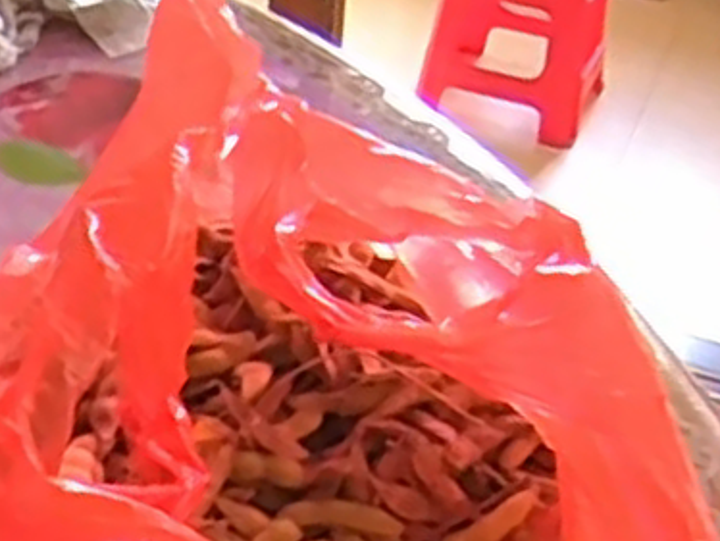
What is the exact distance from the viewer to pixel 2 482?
0.29 m

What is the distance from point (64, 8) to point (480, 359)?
0.43 metres

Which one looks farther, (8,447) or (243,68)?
(243,68)

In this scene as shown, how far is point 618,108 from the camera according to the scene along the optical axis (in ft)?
7.27

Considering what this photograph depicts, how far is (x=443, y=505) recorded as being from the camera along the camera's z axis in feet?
1.32

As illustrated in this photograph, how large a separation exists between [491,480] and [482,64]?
78.14 inches

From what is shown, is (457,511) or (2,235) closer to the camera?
(457,511)

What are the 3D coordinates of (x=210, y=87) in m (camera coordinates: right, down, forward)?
(-0.051, -0.062, 0.430)

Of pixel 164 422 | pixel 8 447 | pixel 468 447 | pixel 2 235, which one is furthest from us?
pixel 2 235

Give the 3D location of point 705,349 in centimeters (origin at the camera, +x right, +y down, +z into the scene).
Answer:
(47.6, 10.9, 173.0)

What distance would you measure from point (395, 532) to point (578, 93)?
6.068ft

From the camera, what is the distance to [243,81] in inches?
16.61

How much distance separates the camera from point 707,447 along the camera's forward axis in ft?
1.52

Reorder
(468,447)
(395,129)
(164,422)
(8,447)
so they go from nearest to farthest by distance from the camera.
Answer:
1. (8,447)
2. (164,422)
3. (468,447)
4. (395,129)

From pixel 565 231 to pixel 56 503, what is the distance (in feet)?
0.58

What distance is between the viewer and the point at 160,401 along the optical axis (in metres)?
0.37

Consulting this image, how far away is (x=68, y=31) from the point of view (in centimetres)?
69.3

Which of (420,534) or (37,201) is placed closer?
(420,534)

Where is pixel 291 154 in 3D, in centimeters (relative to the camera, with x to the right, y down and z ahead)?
(-2.2, -3.6, 39.7)

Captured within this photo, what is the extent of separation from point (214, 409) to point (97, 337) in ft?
0.35

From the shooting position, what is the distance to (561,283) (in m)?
0.36

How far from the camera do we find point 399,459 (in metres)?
0.40

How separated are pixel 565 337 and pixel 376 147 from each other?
9.3cm
